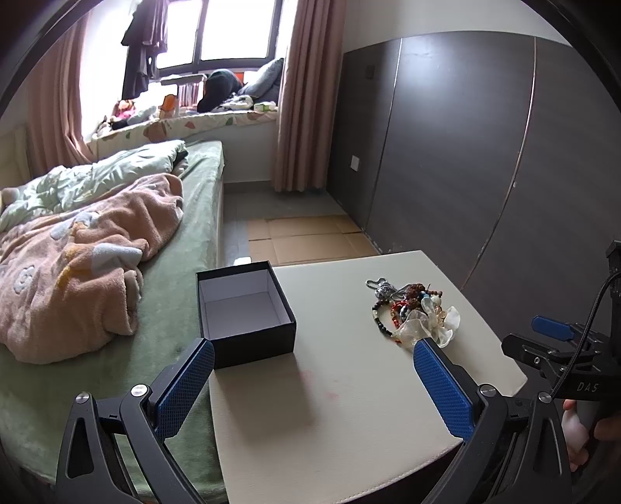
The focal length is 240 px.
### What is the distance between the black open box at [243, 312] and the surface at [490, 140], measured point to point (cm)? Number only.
84.2

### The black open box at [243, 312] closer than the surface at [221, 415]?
no

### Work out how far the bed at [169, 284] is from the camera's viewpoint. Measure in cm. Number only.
34.5

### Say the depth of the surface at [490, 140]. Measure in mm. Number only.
521

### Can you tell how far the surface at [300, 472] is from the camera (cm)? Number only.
16.9

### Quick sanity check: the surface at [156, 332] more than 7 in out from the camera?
yes

